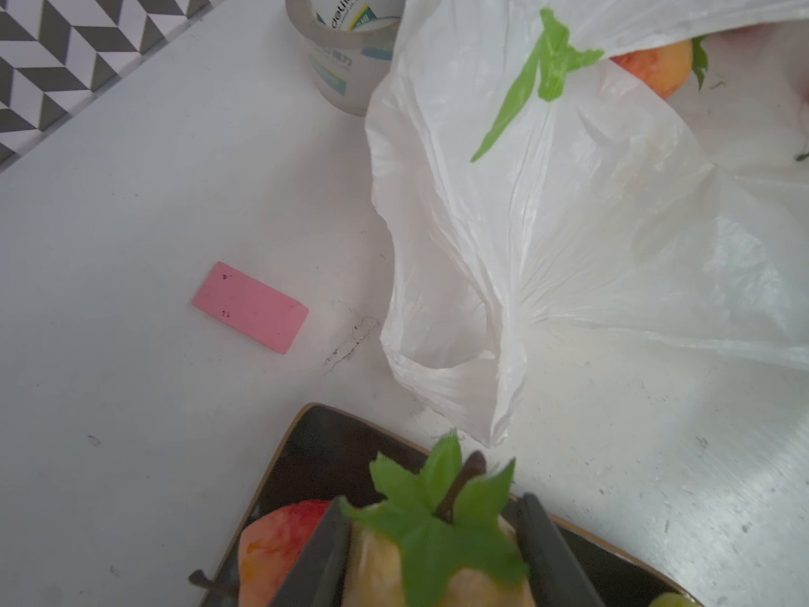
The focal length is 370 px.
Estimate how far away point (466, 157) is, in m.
0.132
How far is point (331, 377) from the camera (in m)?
0.211
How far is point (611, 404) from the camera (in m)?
0.196
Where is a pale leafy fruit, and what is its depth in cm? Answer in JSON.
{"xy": [377, 569], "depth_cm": 6.8}
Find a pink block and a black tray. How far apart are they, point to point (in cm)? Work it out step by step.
Pink block: at (250, 307), depth ≈ 21.3 cm
Black tray: at (321, 447), depth ≈ 18.0 cm
Offset in the image plane ≈ 7.9 cm
Depth offset = 21.3 - 18.0 = 3.3 cm
Straight-line distance = sqrt(offset in the image plane^2 + depth offset^2) = sqrt(7.9^2 + 3.3^2) = 8.6 cm
